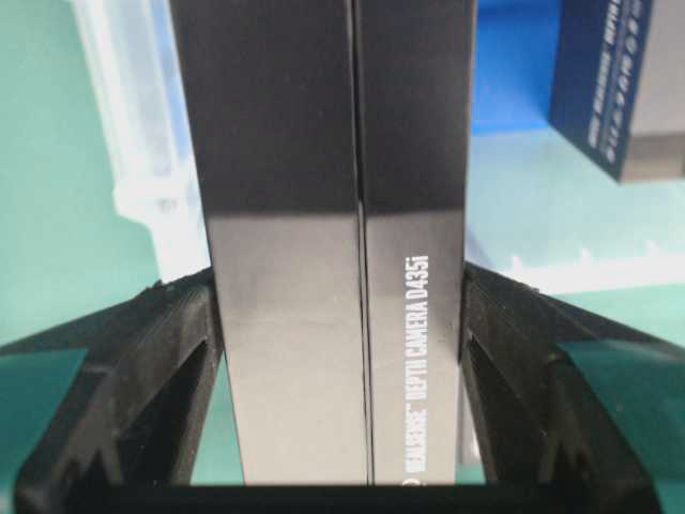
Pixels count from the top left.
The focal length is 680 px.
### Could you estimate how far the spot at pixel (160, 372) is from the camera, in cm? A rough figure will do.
Approx. 12 centimeters

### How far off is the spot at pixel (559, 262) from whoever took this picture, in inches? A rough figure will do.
Approx. 11 inches

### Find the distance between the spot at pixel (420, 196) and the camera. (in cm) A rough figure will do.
Approx. 14 centimeters

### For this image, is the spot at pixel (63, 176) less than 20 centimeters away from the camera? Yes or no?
No

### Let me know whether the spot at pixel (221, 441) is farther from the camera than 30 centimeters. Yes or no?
Yes

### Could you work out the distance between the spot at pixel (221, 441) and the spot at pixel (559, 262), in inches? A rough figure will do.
Approx. 13 inches

